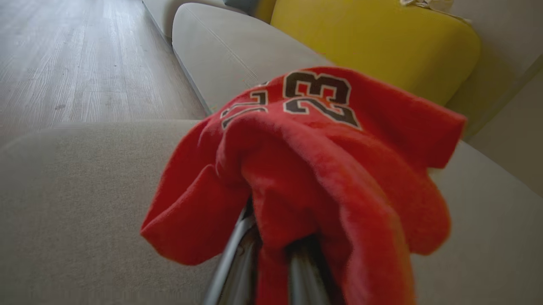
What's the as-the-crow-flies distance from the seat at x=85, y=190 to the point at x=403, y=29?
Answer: Around 969 millimetres
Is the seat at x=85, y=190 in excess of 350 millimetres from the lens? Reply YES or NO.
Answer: NO
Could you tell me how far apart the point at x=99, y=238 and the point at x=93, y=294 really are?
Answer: Around 39 millimetres
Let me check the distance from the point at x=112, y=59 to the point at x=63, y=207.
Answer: Around 1231 millimetres
